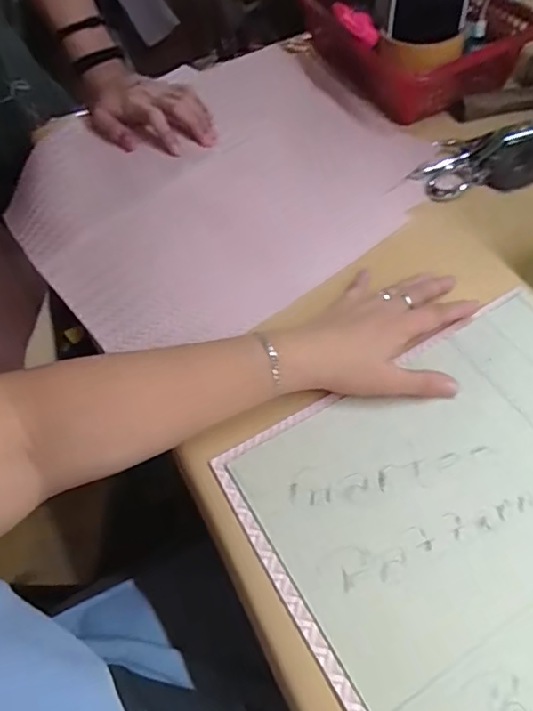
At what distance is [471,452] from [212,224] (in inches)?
12.53

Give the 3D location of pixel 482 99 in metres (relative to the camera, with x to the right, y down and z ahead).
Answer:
(0.235, -0.278, 0.569)

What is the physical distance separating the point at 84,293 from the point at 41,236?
100 mm

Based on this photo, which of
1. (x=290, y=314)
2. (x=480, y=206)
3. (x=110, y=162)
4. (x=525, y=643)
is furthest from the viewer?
(x=110, y=162)

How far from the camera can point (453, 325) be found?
1.423 feet

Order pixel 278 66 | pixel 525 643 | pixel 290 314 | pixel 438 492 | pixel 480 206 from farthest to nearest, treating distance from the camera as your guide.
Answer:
pixel 278 66 → pixel 480 206 → pixel 290 314 → pixel 438 492 → pixel 525 643

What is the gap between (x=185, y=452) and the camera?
38.8 centimetres

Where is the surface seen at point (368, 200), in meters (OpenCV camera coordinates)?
(0.102, -0.153, 0.521)

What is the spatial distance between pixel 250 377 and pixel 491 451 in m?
0.184

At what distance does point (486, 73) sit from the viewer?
1.872 feet

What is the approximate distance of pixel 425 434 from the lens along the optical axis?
390 mm

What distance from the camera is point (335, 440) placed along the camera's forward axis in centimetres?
39.1

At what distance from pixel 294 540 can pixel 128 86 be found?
516 millimetres

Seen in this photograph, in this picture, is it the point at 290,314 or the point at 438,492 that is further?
the point at 290,314

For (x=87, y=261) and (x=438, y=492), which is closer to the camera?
(x=438, y=492)

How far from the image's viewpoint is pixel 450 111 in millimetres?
579

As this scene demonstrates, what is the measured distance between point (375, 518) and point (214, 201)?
1.114 ft

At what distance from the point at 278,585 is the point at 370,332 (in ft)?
0.642

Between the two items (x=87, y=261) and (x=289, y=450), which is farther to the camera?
(x=87, y=261)

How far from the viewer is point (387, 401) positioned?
0.404 meters

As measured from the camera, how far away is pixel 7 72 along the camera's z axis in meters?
0.635

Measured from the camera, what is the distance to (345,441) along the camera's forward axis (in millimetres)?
390

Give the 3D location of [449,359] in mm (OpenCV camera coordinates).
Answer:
(148, 4, 421)
